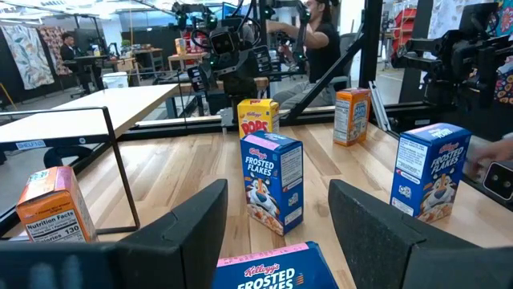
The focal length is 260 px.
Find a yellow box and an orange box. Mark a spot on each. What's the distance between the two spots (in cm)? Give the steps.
Yellow box: pixel (257, 111), depth ≈ 46.6 cm
Orange box: pixel (353, 97), depth ≈ 55.3 cm
Offset across the image ≈ 20.9 cm
Depth offset = 55.3 − 46.6 = 8.7 cm
Total distance = √(offset across the image² + depth offset²) = √(20.9² + 8.7²) = 22.6 cm
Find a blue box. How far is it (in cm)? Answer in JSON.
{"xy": [289, 267], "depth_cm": 13.7}
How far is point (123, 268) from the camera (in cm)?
3.8
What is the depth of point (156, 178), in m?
0.515
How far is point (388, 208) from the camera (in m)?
0.077
